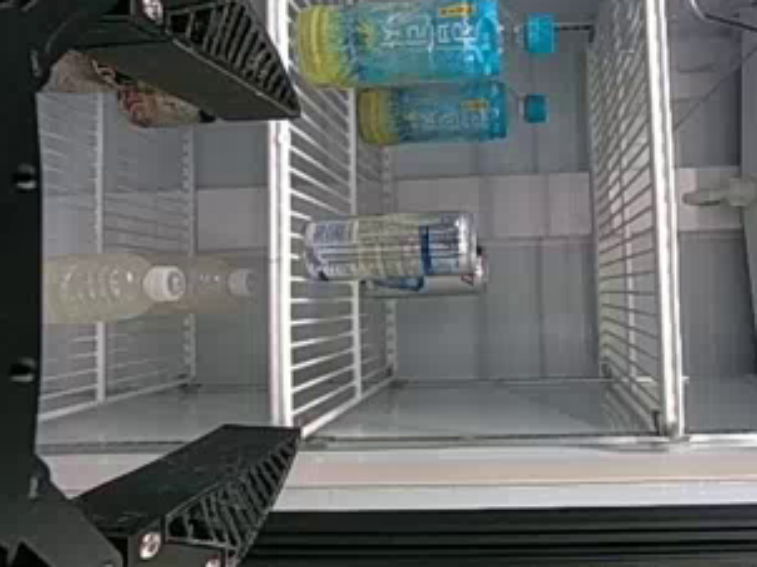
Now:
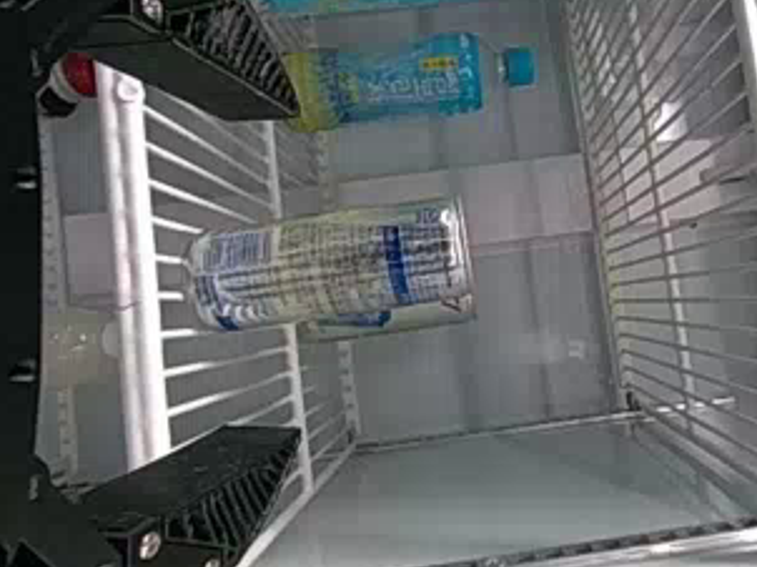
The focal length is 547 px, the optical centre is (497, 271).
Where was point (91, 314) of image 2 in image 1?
[218, 264]
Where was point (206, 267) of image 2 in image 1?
[314, 241]
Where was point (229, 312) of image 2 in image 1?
[324, 269]
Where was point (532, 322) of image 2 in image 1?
[536, 301]
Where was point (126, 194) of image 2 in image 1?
[278, 197]
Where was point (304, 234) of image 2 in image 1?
[372, 226]
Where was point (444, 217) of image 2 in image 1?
[458, 223]
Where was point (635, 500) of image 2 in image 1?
[573, 422]
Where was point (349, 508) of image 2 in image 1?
[384, 410]
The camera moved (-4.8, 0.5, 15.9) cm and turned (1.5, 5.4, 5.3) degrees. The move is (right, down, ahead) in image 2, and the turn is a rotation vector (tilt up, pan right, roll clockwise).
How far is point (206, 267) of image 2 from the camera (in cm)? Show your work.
Match in image 1: (314, 241)
Lens distortion: small
With the camera's turn undone = (314, 241) rotated by (-1.5, -5.4, -5.3) degrees = (253, 275)
Disparity in x = 253 - 206 = 47 px
Pixels from centre = 253 - 497 = -244 px
Depth = (focal length · move right - pixels from centre · move ahead) / disparity = (547 · (-4.8) - (-244) · 15.9) / 47 = (-2625.6 - (-3879.6)) / 47 = 1254 / 47 = 26.7 cm
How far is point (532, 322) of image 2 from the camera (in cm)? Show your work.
Match in image 1: (536, 301)
Lens distortion: small
With the camera's turn undone = (536, 301) rotated by (-1.5, -5.4, -5.3) degrees = (488, 314)
Disparity in x = 488 - 532 = -44 px
Pixels from centre = 488 - 497 = -9 px
Depth = (focal length · move right - pixels from centre · move ahead) / disparity = (547 · (-4.8) - (-9) · 15.9) / (-44) = (-2625.6 - (-143.1)) / (-44) = -2482.5 / (-44) = 56.4 cm
